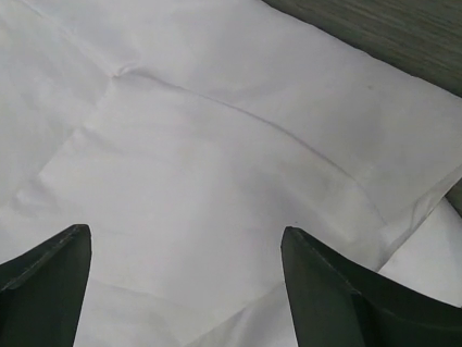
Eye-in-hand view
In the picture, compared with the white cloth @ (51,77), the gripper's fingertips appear lower.
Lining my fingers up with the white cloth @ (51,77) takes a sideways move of 4 in left.
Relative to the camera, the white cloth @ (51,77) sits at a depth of 14 in.
